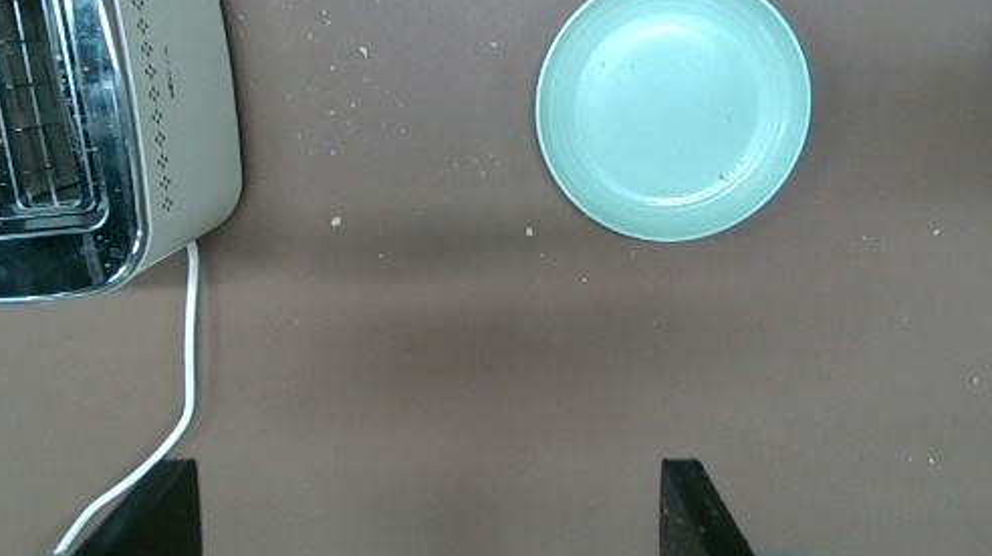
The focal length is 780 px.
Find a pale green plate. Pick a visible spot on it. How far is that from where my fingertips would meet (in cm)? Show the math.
Where the fingertips would meet: pixel (433, 475), depth ~ 16.4 cm
Pale green plate: pixel (674, 103), depth ~ 58.1 cm
Ahead = object depth - fingertip depth = 58.1 - 16.4 = 41.7 cm
Right of the fingertips ~ 15.3 cm
Down from the fingertips ~ -11.9 cm
Total distance = sqrt(ahead**2 + right**2 + down**2) = sqrt(41.7**2 + 15.3**2 + (-11.9)**2) = 46.0 cm
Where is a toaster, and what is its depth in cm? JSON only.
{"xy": [53, 71], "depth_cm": 43.4}
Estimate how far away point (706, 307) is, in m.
0.614
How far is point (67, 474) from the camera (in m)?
0.664
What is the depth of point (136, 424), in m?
0.653
